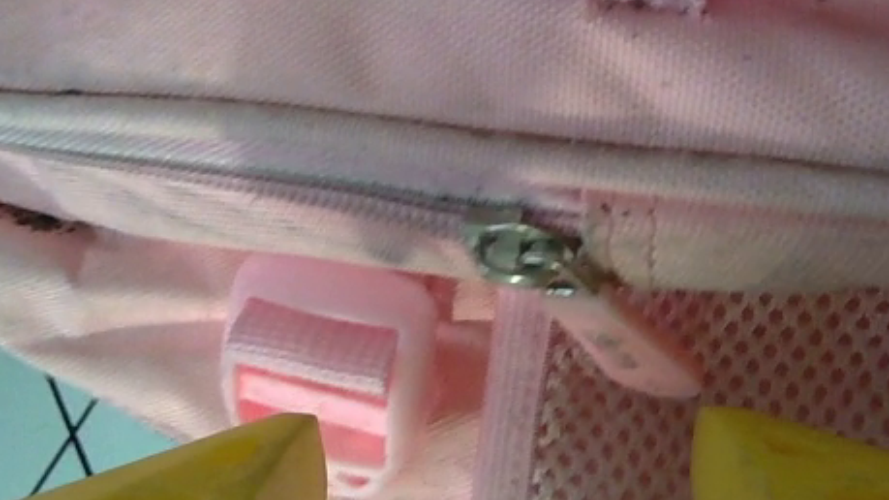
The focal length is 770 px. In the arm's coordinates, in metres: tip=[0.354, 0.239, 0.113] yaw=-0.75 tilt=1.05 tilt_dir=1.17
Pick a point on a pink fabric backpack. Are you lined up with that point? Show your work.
Pink fabric backpack: pixel (279, 101)
Spot straight below the gripper: (538, 456)
Offset right in the image ≈ -0.013 m
Offset up in the image ≈ 0.039 m
Image right, in the arm's axes = (cos(yaw), sin(yaw)) = (cos(-0.75), sin(-0.75)) = (0.732, -0.682)
Image up, in the arm's axes = (-sin(yaw), cos(yaw)) = (0.682, 0.732)
Move = offset right × image right + offset up × image up = -0.013 × (0.732, -0.682) + 0.039 × (0.682, 0.732) = (0.017, 0.037) m
Goal = tip + move = (0.354, 0.239) + (0.017, 0.037) = (0.371, 0.276) m
Distance to move = √(0.017² + 0.037²) = 0.041 m
Lined up (within 0.02 m)? 0.041 ≥ 0.02, so no
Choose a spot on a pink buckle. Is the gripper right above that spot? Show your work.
Pink buckle: pixel (330, 342)
Spot straight below the gripper: (538, 456)
Offset right in the image ≈ -0.026 m
Offset up in the image ≈ 0.016 m
Image right, in the arm's axes = (cos(yaw), sin(yaw)) = (cos(-0.75), sin(-0.75)) = (0.732, -0.682)
Image up, in the arm's axes = (-sin(yaw), cos(yaw)) = (0.682, 0.732)
Move = offset right × image right + offset up × image up = -0.026 × (0.732, -0.682) + 0.016 × (0.682, 0.732) = (-0.008, 0.029) m
Goal = tip + move = (0.354, 0.239) + (-0.008, 0.029) = (0.346, 0.268) m
Distance to move = √((-0.008)² + 0.029²) = 0.030 m
Lined up (within 0.02 m)? 0.030 ≥ 0.02, so no
